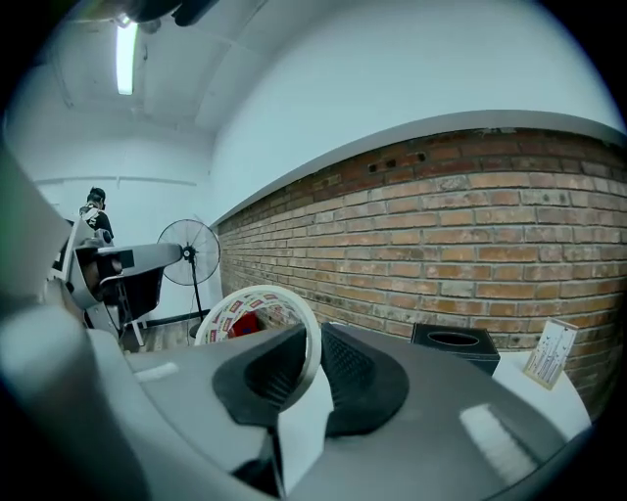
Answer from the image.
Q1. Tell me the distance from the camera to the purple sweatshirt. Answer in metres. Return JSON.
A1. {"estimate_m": null}

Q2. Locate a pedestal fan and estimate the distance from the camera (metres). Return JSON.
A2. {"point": [187, 251], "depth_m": 1.581}

